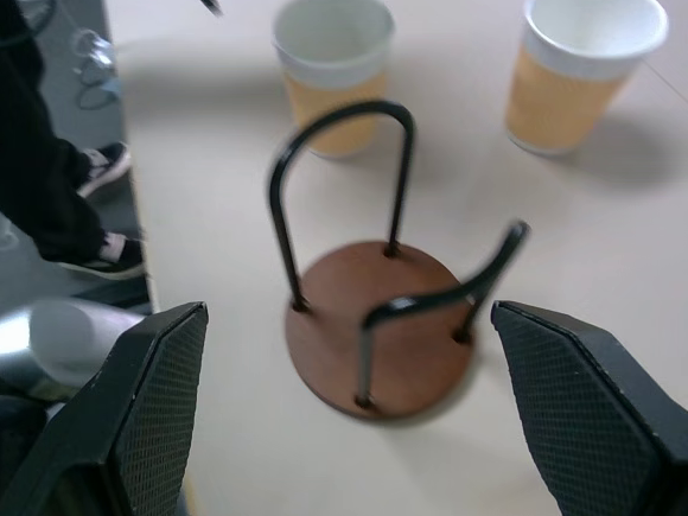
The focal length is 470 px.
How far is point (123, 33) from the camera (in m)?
0.420
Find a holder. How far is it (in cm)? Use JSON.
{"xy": [346, 330], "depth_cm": 25.9}
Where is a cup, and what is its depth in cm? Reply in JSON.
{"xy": [591, 30], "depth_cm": 28.4}
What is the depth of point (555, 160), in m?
0.315
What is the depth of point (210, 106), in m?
0.367
